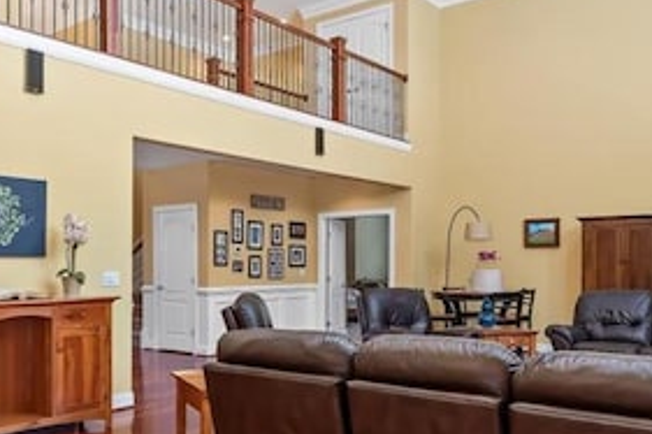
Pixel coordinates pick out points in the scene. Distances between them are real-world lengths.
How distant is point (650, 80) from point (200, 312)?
6079 millimetres

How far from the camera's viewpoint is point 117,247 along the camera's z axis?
5.76m

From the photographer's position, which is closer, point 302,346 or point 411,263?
point 302,346

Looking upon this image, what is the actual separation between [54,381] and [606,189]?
6.80m

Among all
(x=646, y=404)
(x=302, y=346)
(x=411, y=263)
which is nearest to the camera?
(x=646, y=404)

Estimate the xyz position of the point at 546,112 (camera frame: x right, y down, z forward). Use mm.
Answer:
(2712, -1267, 9400)

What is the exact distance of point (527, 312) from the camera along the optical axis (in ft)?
29.7

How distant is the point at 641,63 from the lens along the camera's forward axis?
28.9 ft

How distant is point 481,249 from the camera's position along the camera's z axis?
9463 millimetres

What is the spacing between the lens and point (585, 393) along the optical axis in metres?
2.07

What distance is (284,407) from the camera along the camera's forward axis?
8.79 feet

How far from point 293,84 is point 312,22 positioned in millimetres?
1062

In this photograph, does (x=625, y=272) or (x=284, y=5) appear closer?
(x=625, y=272)

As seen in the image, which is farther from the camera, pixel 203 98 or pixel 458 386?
pixel 203 98

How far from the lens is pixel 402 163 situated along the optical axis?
9483mm

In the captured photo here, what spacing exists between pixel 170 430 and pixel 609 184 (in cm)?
617

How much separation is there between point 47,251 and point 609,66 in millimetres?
6904

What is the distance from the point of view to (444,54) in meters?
10.3

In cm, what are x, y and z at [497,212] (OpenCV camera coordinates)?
(220, -3, 961)

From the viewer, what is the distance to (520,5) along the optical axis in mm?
9657

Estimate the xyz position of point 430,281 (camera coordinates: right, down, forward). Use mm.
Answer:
(1378, 905, 9798)

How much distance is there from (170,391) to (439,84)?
5895 millimetres

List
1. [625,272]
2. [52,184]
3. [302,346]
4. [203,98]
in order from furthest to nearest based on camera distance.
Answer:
[625,272] → [203,98] → [52,184] → [302,346]
